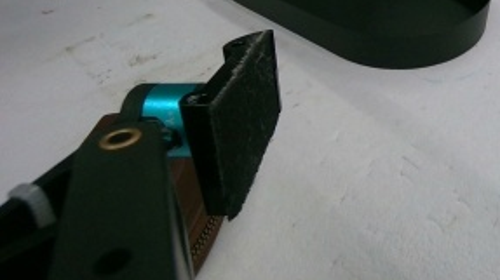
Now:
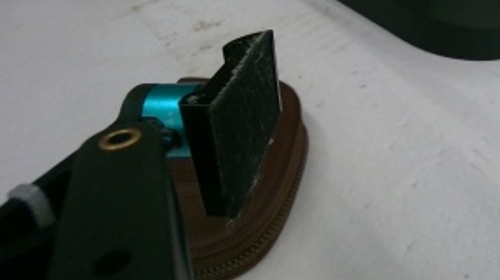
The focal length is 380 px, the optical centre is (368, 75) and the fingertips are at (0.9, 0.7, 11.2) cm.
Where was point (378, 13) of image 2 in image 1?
[316, 31]
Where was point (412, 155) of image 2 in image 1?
[342, 169]
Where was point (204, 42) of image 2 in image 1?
[139, 77]
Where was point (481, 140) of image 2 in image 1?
[412, 146]
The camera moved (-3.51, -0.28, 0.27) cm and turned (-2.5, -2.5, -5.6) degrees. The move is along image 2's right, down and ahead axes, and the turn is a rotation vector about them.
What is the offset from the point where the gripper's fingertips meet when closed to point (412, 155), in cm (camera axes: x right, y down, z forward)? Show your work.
Match in image 1: (342, 169)
Lens distortion: small
With the camera's turn undone = (342, 169) rotated by (2.5, 2.5, 5.6) degrees = (351, 149)
Disparity in x = 351 - 412 = -61 px
Pixels from centre = 351 - 368 = -17 px
Depth = (focal length × move right - pixels from centre × move ahead) / disparity = (380 × (-3.51) - (-17) × 0.27) / (-61) = (-1333.8 - (-4.59)) / (-61) = -1329.21 / (-61) = 21.8 cm
Right of the camera = (x - centre x) × depth / focal length = (412 - 368) × 21.8 / 380 = 2.5 cm
Down from the camera = (y - centre y) × depth / focal length = (155 - 75) × 21.8 / 380 = 4.6 cm
Offset = (right, down, depth) - fingertips = (2.5, 4.6, 21.8) - (0.9, 0.7, 11.2) = (1.6, 3.9, 10.6) cm
Would closing now pinch that exact spot? no
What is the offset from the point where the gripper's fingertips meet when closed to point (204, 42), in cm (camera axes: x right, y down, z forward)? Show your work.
Match in image 1: (139, 77)
Lens distortion: small
With the camera's turn undone = (139, 77) rotated by (2.5, 2.5, 5.6) degrees = (162, 40)
Disparity in x = 162 - 204 = -42 px
Pixels from centre = 162 - 368 = -206 px
Depth = (focal length × move right - pixels from centre × move ahead) / disparity = (380 × (-3.51) - (-206) × 0.27) / (-42) = (-1333.8 - (-55.62)) / (-42) = -1278.18 / (-42) = 30.4 cm
Right of the camera = (x - centre x) × depth / focal length = (204 - 368) × 30.4 / 380 = -13.1 cm
Down from the camera = (y - centre y) × depth / focal length = (42 - 75) × 30.4 / 380 = -2.6 cm
Offset = (right, down, depth) - fingertips = (-13.1, -2.6, 30.4) - (0.9, 0.7, 11.2) = (-14.0, -3.3, 19.2) cm
Would closing now pinch that exact spot? no
